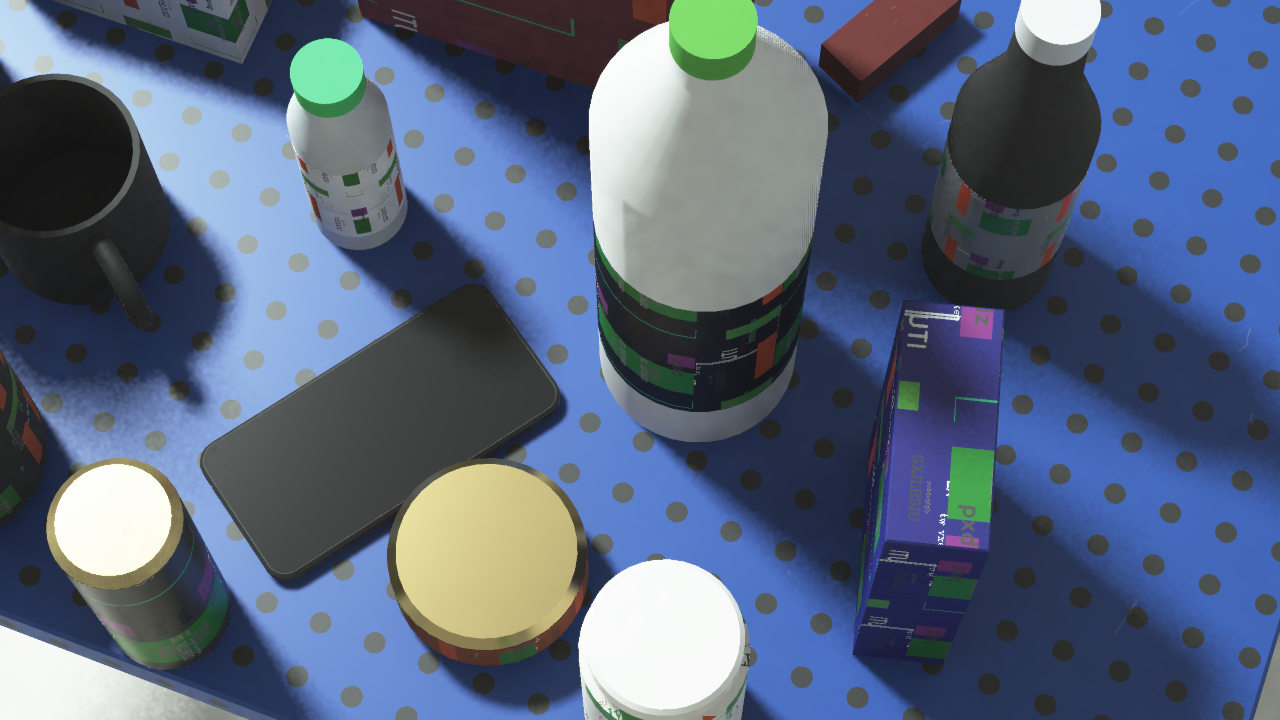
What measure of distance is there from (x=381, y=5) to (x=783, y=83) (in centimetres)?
34.5

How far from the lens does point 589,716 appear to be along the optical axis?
1071 millimetres

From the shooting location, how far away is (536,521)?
111.9cm

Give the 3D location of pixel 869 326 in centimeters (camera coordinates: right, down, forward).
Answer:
(10.3, -1.5, 118.8)

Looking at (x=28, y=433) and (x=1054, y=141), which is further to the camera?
(x=28, y=433)

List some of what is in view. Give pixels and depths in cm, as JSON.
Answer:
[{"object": "can", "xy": [139, 562], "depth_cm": 101.0}]

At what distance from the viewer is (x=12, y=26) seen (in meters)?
1.243

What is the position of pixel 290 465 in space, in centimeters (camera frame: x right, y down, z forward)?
(-15.3, 4.6, 115.6)

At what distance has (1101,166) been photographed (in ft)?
3.988

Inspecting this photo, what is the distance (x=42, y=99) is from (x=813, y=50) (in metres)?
0.354

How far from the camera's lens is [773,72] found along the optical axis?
928 mm

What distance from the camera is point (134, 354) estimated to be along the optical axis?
1184 millimetres

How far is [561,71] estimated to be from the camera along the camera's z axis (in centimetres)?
122.4

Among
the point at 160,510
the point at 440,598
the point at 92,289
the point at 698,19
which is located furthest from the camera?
the point at 92,289

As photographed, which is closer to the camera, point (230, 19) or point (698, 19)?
point (698, 19)

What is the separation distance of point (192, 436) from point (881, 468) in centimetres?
31.9

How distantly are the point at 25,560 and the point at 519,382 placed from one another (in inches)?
9.02

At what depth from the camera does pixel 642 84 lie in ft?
3.054
